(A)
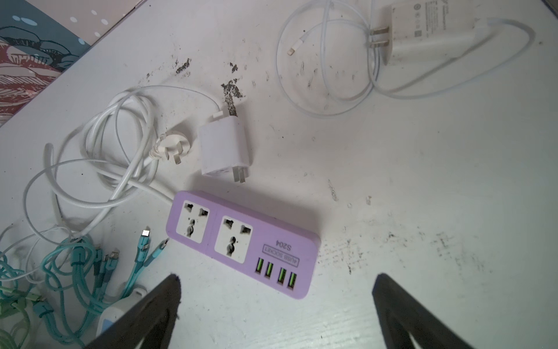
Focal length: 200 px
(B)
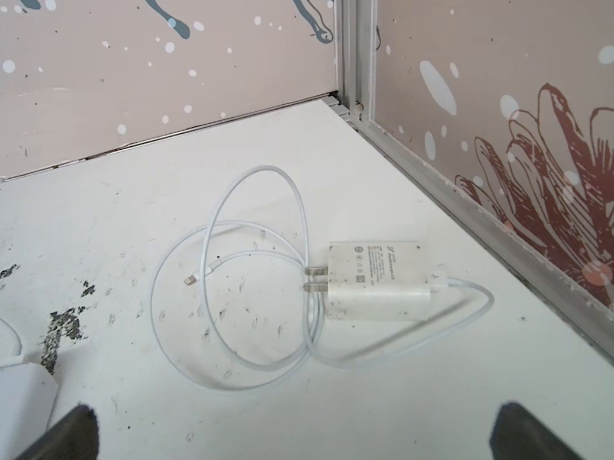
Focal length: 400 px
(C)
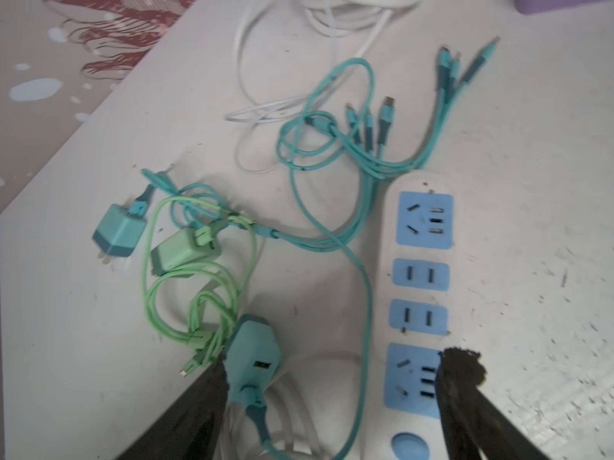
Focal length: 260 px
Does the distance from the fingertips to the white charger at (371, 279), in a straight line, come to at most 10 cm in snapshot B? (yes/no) No
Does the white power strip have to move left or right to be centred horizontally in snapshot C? Left
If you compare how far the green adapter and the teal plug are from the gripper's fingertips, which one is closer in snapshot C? The green adapter
